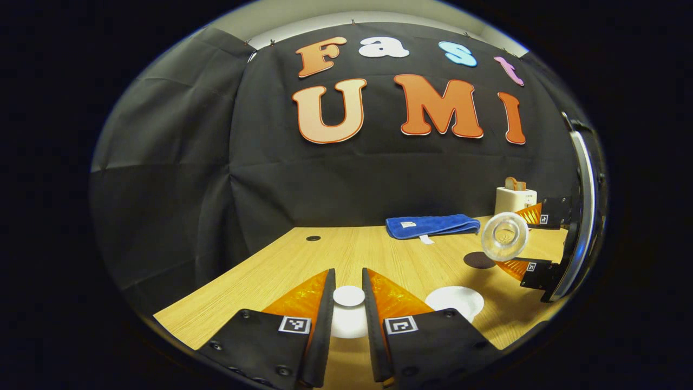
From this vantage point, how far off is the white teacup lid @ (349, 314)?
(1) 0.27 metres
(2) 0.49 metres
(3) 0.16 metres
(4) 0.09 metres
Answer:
4
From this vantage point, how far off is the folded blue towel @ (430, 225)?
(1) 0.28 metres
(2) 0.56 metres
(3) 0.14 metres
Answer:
2
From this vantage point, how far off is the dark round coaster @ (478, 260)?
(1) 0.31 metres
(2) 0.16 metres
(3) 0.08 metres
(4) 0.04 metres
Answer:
1
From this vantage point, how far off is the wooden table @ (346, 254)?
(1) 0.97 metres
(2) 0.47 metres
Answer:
2
